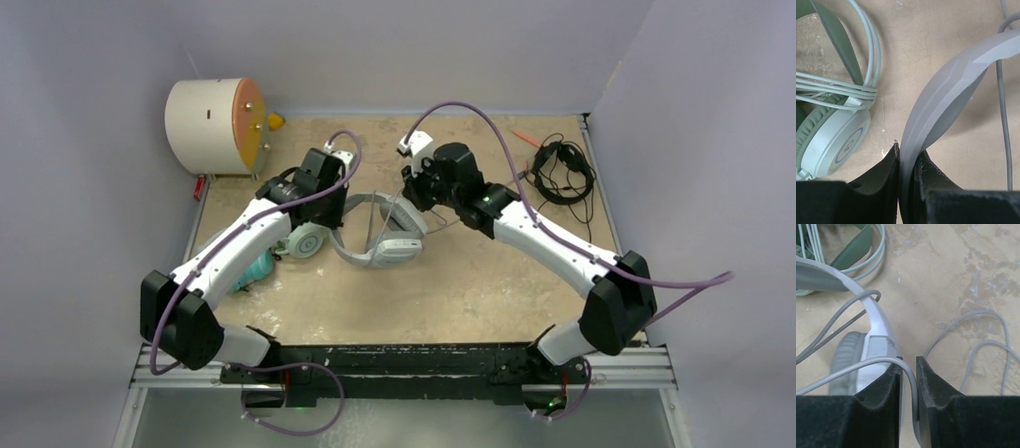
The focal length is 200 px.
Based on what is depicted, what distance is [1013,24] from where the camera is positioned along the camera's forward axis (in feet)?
0.837

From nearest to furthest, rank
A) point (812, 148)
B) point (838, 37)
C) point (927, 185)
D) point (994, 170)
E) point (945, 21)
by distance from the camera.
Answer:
point (927, 185)
point (812, 148)
point (838, 37)
point (945, 21)
point (994, 170)

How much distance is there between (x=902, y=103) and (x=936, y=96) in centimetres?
18.9

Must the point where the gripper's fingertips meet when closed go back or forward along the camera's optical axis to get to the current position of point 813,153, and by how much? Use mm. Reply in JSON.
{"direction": "forward", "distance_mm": 55}

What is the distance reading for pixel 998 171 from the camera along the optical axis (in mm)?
311

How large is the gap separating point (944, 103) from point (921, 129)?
0.058 ft

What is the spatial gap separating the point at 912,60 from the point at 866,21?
0.078m

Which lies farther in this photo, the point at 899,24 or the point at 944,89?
the point at 899,24

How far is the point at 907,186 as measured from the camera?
105 mm

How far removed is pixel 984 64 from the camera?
97 mm

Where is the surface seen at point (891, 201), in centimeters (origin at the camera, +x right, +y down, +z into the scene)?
(-0.7, 4.0, 8.9)

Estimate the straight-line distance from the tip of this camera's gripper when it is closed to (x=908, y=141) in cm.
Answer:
4.5

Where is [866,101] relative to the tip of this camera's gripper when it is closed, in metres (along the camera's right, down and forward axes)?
(-0.050, -0.038, 0.082)

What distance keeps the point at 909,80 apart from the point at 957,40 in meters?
0.085

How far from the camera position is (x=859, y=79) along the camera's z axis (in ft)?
0.765

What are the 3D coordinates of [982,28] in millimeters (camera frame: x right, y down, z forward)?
(99, -111, 261)

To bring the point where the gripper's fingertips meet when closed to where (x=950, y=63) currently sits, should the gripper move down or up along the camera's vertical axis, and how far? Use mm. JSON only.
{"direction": "up", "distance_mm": 53}

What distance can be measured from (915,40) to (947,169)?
19.8cm

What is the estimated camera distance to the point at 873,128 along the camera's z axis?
0.299m

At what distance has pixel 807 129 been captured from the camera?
202mm

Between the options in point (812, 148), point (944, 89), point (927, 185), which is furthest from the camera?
point (812, 148)

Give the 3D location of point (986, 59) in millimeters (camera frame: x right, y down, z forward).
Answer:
(39, -26, 97)

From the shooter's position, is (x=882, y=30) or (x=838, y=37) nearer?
(x=838, y=37)

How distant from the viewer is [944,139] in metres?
0.300

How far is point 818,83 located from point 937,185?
0.178m

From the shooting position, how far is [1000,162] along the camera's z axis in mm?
307
